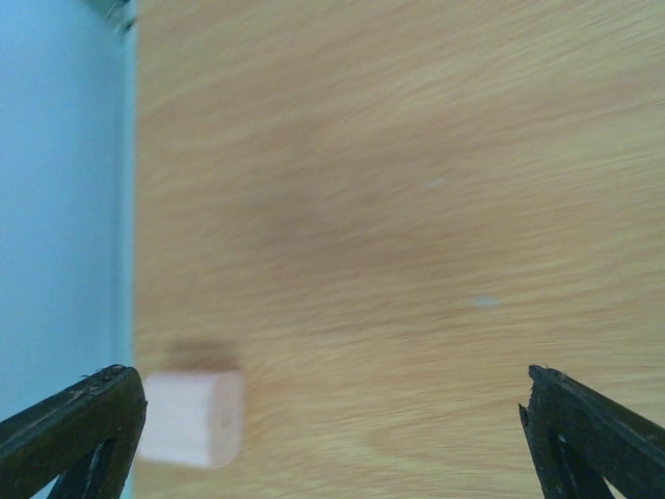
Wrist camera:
So how far away from us is the point at (56,17) in this picture?
a. 31 centimeters b. 65 centimeters
a. 31 centimeters
From where this photo was taken, how far away is the point at (577,470)?
a. 5 centimeters b. 8 centimeters c. 11 centimeters d. 16 centimeters
b. 8 centimeters
What's the depth to the point at (166,341)?
a. 24 centimeters b. 6 centimeters c. 12 centimeters
a. 24 centimeters
What's the distance to the point at (369,183) from the camera position?
a. 21 centimeters b. 11 centimeters
a. 21 centimeters
